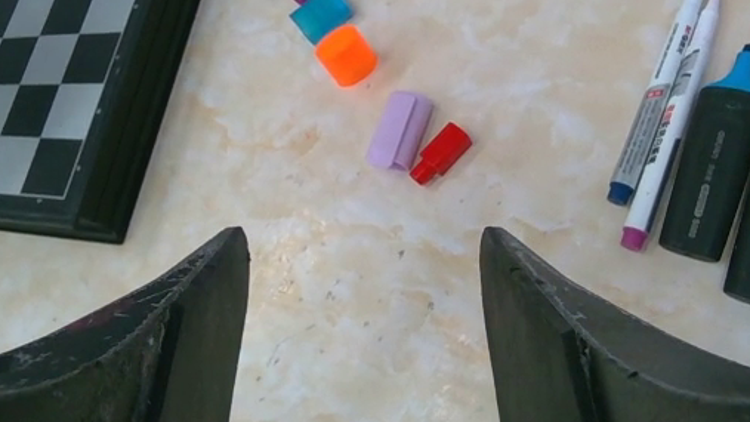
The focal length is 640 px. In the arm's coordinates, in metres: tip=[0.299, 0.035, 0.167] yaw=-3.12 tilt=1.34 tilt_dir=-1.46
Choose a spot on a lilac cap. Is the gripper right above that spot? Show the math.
Lilac cap: pixel (410, 107)
Where the gripper would land: (484, 349)
Error right in the picture ≈ -0.026 m
Error up in the picture ≈ 0.117 m
Picture right, in the arm's axes = (cos(yaw), sin(yaw)) = (cos(-3.12), sin(-3.12)) = (-1.000, -0.022)
Picture up, in the arm's axes = (-sin(yaw), cos(yaw)) = (0.022, -1.000)
Move = error right × picture right + error up × picture up = -0.026 × (-1.000, -0.022) + 0.117 × (0.022, -1.000) = (0.029, -0.116) m
Goal = tip + move = (0.299, 0.035) + (0.029, -0.116) = (0.328, -0.081) m
Distance to move = √(0.029² + (-0.116)²) = 0.120 m
Lined up (within 0.02 m)? 0.120 ≥ 0.02, so no
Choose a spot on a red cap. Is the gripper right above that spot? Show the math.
Red cap: pixel (448, 144)
Where the gripper would land: (484, 349)
Error right in the picture ≈ -0.009 m
Error up in the picture ≈ 0.095 m
Picture right, in the arm's axes = (cos(yaw), sin(yaw)) = (cos(-3.12), sin(-3.12)) = (-1.000, -0.022)
Picture up, in the arm's axes = (-sin(yaw), cos(yaw)) = (0.022, -1.000)
Move = error right × picture right + error up × picture up = -0.009 × (-1.000, -0.022) + 0.095 × (0.022, -1.000) = (0.011, -0.095) m
Goal = tip + move = (0.299, 0.035) + (0.011, -0.095) = (0.310, -0.060) m
Distance to move = √(0.011² + (-0.095)²) = 0.096 m
Lined up (within 0.02 m)? 0.096 ≥ 0.02, so no
